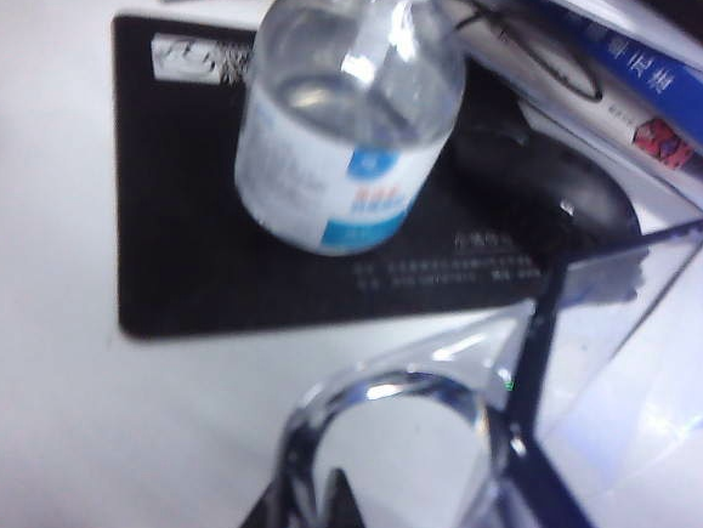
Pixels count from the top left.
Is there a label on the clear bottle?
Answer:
Yes, the clear bottle has a label on it.
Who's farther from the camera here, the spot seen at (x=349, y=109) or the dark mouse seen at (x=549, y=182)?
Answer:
The dark mouse
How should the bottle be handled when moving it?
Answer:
Grip it gently around its body and keep it upright so that anything inside doesn't spill.
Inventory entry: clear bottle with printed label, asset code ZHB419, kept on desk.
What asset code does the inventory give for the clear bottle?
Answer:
The asset code for the clear bottle is ZHB419.
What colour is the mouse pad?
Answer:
The mouse pad is black.
